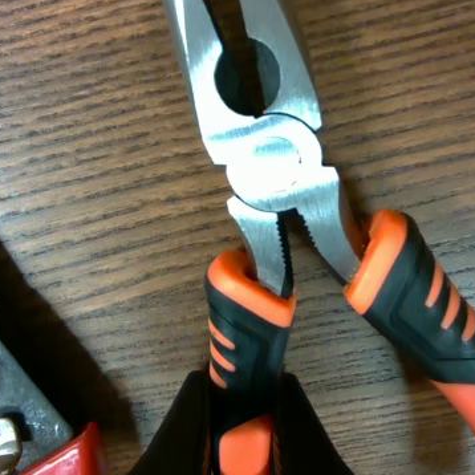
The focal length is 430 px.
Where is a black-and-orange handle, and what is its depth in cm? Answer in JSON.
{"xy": [250, 313], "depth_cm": 7.3}
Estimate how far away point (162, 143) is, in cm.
8.6
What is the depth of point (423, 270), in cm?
6.9
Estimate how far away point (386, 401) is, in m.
0.10
